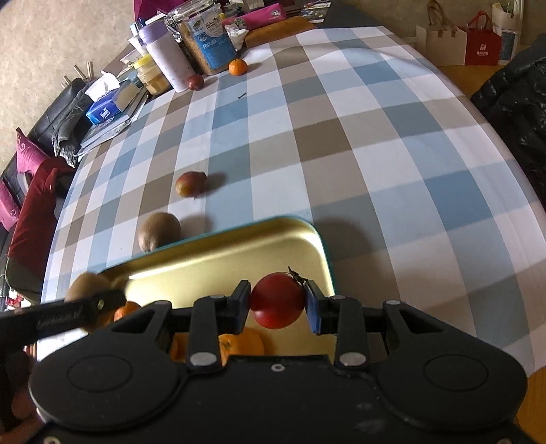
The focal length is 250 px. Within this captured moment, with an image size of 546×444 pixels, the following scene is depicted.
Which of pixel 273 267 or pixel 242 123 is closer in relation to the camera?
pixel 273 267

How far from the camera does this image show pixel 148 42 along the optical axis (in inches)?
15.31

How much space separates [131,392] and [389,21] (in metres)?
2.02

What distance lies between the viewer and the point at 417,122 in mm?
281

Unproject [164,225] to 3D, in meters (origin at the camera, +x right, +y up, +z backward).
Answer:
(-0.132, -0.002, -0.274)

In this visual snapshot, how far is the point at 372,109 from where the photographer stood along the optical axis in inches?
12.28

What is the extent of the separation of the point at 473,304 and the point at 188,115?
531mm

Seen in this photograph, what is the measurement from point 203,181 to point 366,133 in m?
0.22

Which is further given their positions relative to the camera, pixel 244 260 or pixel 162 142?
pixel 162 142

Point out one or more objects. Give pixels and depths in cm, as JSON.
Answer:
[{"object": "held kiwi", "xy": [90, 283], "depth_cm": 17.3}, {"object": "tomato", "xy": [277, 300], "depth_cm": 12.6}, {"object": "checked cloth", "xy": [341, 137], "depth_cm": 30.4}, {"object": "white bottle", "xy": [167, 58], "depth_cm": 43.7}, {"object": "jar", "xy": [207, 41], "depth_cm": 42.5}, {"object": "orange", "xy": [240, 343], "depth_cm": 19.1}]

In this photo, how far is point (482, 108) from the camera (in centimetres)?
57.5

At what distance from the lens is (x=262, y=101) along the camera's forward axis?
1.283ft

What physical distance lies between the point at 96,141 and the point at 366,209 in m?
0.75

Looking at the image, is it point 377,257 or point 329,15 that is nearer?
point 377,257

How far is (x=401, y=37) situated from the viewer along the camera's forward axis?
4.345 feet

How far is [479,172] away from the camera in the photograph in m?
0.22

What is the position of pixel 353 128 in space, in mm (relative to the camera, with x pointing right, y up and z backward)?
(97, 125, -305)

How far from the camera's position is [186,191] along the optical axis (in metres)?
0.31
